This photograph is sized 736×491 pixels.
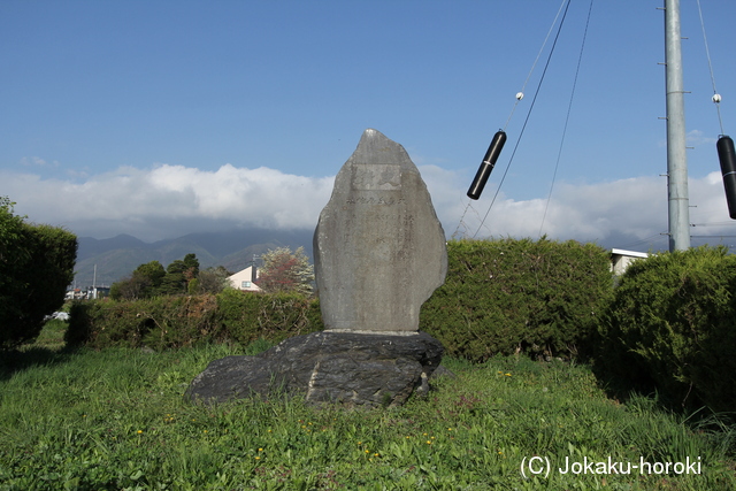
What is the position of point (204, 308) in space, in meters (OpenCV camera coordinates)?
(-2.98, 1.15, 10.44)

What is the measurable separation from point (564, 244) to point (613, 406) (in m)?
3.84

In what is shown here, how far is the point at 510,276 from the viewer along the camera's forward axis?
937 cm

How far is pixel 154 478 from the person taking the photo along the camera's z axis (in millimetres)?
3871

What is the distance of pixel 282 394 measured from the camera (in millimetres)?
5895

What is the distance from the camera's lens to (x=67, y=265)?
34.2 feet

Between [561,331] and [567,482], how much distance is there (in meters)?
5.55

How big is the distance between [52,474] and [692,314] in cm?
563

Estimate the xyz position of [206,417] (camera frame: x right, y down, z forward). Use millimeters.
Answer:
(-1484, 1585, 5273)

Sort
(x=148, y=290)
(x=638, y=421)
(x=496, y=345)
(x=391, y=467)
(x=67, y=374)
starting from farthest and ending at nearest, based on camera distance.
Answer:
(x=148, y=290) → (x=496, y=345) → (x=67, y=374) → (x=638, y=421) → (x=391, y=467)

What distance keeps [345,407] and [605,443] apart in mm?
2491

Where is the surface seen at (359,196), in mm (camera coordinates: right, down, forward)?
(-102, -587, 6820)

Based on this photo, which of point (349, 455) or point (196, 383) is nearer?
point (349, 455)

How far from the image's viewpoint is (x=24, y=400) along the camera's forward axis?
6238 mm

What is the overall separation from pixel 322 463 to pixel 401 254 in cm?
299

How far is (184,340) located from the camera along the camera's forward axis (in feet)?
33.9

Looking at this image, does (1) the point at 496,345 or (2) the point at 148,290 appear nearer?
(1) the point at 496,345

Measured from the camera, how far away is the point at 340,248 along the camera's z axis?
6719 millimetres

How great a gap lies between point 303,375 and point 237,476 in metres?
1.96

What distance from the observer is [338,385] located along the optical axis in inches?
232

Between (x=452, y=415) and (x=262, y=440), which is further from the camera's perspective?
(x=452, y=415)

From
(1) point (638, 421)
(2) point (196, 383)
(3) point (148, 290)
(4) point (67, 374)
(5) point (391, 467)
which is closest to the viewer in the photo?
(5) point (391, 467)

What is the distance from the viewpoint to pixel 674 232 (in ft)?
25.4
